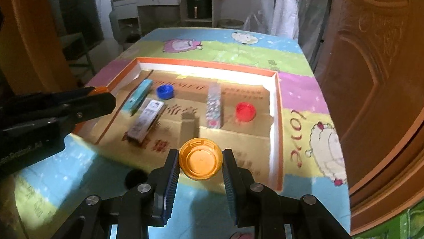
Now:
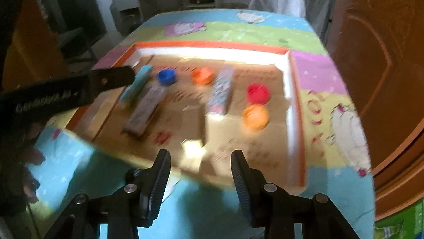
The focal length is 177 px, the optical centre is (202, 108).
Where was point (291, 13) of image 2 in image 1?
[285, 32]
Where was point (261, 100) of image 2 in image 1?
[248, 117]
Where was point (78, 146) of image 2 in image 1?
[81, 149]
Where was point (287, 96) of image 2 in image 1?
[271, 114]
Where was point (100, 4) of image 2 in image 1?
[100, 10]
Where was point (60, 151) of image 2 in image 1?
[63, 151]
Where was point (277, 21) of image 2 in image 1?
[269, 43]
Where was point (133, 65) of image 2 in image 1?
[133, 77]
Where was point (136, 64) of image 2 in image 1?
[136, 77]
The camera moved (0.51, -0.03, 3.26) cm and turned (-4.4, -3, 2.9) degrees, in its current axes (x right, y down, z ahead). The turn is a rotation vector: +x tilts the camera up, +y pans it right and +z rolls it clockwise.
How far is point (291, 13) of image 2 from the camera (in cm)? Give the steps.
In image 1: (285, 32)
Lens distortion: too large to triangulate
Estimated depth ≈ 105.6 cm
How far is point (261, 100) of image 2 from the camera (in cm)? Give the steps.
In image 1: (248, 117)
Lens distortion: small
Without the rotation = (248, 117) rotated by (4.4, 3, -2.9) degrees = (258, 101)
Disparity in x = 258 - 261 = -3 px, too small to triangulate
Estimated depth ≈ 21.6 cm
